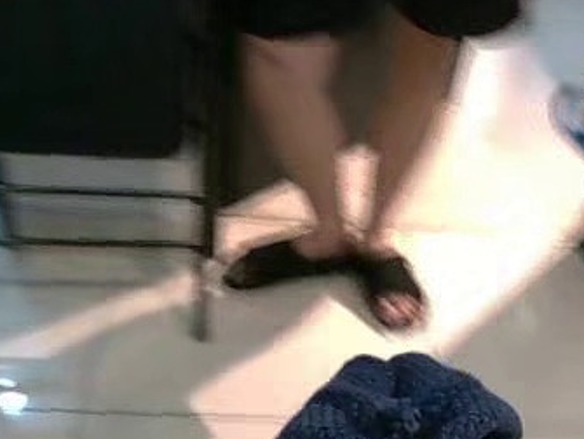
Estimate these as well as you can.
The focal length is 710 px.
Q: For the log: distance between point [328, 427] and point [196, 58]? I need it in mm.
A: 906 mm.
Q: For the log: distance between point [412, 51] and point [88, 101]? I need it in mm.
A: 453 mm.
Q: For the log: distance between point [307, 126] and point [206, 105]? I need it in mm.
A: 158 mm.
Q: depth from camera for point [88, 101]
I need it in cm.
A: 96.9 cm.
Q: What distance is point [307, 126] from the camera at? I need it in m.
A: 1.061 m.
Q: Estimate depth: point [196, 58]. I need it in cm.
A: 94.8 cm.
